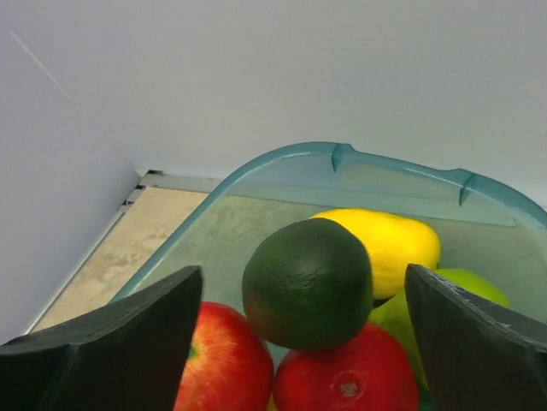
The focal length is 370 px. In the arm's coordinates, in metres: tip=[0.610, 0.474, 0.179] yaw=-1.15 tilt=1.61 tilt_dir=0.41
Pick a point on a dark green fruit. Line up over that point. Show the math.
Dark green fruit: at (307, 282)
Going straight down, the gripper lands at: (309, 288)
Error right in the image ≈ -0.001 m
Error up in the image ≈ 0.003 m
Image right, in the arm's axes = (cos(yaw), sin(yaw)) = (cos(-1.15), sin(-1.15)) = (0.408, -0.913)
Image up, in the arm's axes = (-sin(yaw), cos(yaw)) = (0.913, 0.408)
Move = error right × image right + error up × image up = -0.001 × (0.408, -0.913) + 0.003 × (0.913, 0.408) = (0.002, 0.002) m
Goal = tip + move = (0.610, 0.474) + (0.002, 0.002) = (0.612, 0.476) m
Length of the move = √(0.002² + 0.002²) = 0.003 m
Lined up already (within 0.02 m)? 0.003 < 0.02, so yes
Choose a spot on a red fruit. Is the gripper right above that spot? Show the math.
Red fruit: at (348, 380)
Going straight down, the gripper lands at: (309, 288)
Error right in the image ≈ 0.003 m
Error up in the image ≈ -0.022 m
Image right, in the arm's axes = (cos(yaw), sin(yaw)) = (cos(-1.15), sin(-1.15)) = (0.408, -0.913)
Image up, in the arm's axes = (-sin(yaw), cos(yaw)) = (0.913, 0.408)
Move = error right × image right + error up × image up = 0.003 × (0.408, -0.913) + (-0.022) × (0.913, 0.408) = (-0.019, -0.012) m
Goal = tip + move = (0.610, 0.474) + (-0.019, -0.012) = (0.591, 0.462) m
Length of the move = √((-0.019)² + (-0.012)²) = 0.022 m
Lined up (within 0.02 m)? 0.022 ≥ 0.02, so no
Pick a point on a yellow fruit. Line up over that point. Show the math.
Yellow fruit: at (386, 240)
Going straight down, the gripper lands at: (309, 288)
Error right in the image ≈ 0.031 m
Error up in the image ≈ 0.074 m
Image right, in the arm's axes = (cos(yaw), sin(yaw)) = (cos(-1.15), sin(-1.15)) = (0.408, -0.913)
Image up, in the arm's axes = (-sin(yaw), cos(yaw)) = (0.913, 0.408)
Move = error right × image right + error up × image up = 0.031 × (0.408, -0.913) + 0.074 × (0.913, 0.408) = (0.080, 0.002) m
Goal = tip + move = (0.610, 0.474) + (0.080, 0.002) = (0.690, 0.476) m
Length of the move = √(0.080² + 0.002²) = 0.080 m
Lined up already (within 0.02 m)? 0.080 ≥ 0.02, so no
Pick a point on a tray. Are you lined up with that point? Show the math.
Tray: at (398, 169)
Going straight down, the gripper lands at: (309, 288)
Error right in the image ≈ 0.050 m
Error up in the image ≈ 0.118 m
Image right, in the arm's axes = (cos(yaw), sin(yaw)) = (cos(-1.15), sin(-1.15)) = (0.408, -0.913)
Image up, in the arm's axes = (-sin(yaw), cos(yaw)) = (0.913, 0.408)
Move = error right × image right + error up × image up = 0.050 × (0.408, -0.913) + 0.118 × (0.913, 0.408) = (0.128, 0.002) m
Goal = tip + move = (0.610, 0.474) + (0.128, 0.002) = (0.738, 0.476) m
Length of the move = √(0.128² + 0.002²) = 0.128 m
Lined up (within 0.02 m)? 0.128 ≥ 0.02, so no
